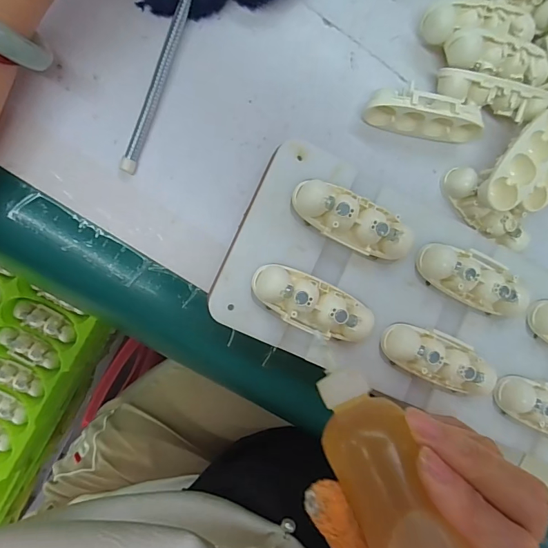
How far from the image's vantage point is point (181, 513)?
271mm

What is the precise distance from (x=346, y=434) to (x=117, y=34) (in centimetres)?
21.4

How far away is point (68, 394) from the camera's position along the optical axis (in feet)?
1.415

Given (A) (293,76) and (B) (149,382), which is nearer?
(A) (293,76)

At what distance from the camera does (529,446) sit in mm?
239

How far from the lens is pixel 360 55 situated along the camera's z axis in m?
0.228

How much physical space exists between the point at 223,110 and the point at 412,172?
0.111 m

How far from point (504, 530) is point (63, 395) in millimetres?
404

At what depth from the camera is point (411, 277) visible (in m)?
0.220

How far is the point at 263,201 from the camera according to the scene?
8.14 inches

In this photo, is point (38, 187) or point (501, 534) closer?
point (501, 534)

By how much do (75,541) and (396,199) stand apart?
23.3 cm

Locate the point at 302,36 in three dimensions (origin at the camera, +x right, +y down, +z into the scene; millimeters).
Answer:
(15, -127, 223)

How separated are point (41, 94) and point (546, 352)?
298mm

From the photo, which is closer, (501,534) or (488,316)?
(501,534)

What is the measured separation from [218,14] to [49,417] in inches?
15.66

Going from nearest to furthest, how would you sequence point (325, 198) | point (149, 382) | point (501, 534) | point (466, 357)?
point (501, 534) → point (325, 198) → point (466, 357) → point (149, 382)

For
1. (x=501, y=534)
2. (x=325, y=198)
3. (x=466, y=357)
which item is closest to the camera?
(x=501, y=534)

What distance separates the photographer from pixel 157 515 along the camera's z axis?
26.4cm

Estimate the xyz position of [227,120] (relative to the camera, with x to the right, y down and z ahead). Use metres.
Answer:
(-0.024, -0.080, 0.218)

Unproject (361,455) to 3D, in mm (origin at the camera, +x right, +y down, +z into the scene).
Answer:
(33, 68, 158)

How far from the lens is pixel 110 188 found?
20.9 centimetres

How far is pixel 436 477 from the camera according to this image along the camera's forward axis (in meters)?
0.145
